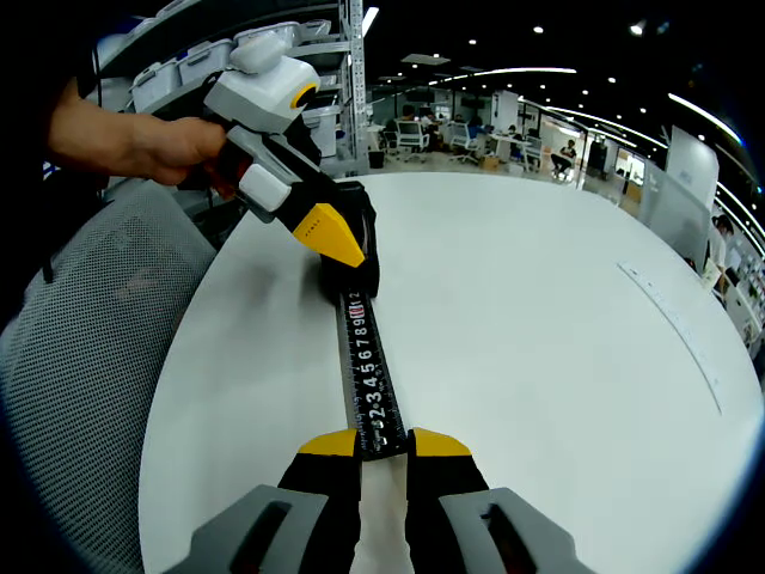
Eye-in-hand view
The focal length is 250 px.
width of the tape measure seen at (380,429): 2.4cm
